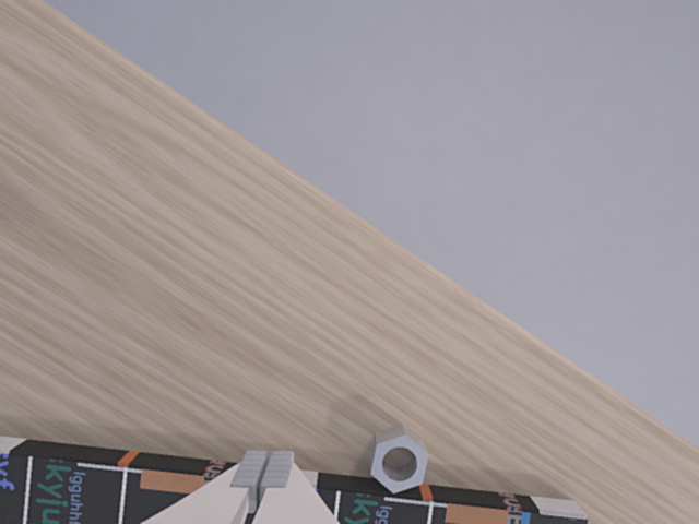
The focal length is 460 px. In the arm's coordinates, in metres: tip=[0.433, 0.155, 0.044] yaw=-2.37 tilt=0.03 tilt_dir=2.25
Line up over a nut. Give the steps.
Nut: at (404, 473)
Where the gripper would land: (293, 393)
Offset right in the image ≈ 0.042 m
Offset up in the image ≈ -0.028 m
Image right, in the arm's axes = (cos(yaw), sin(yaw)) = (cos(-2.37), sin(-2.37)) = (-0.717, -0.697)
Image up, in the arm's axes = (-sin(yaw), cos(yaw)) = (0.697, -0.717)
Move = offset right * image right + offset up * image up = 0.042 * (-0.717, -0.697) + (-0.028) * (0.697, -0.717) = (-0.050, -0.009) m
Goal = tip + move = (0.433, 0.155) + (-0.050, -0.009) = (0.383, 0.146) m
Length of the move = sqrt((-0.050)^2 + (-0.009)^2) = 0.051 m
Lined up before moving (within 0.02 m)? 0.051 >= 0.02, so no
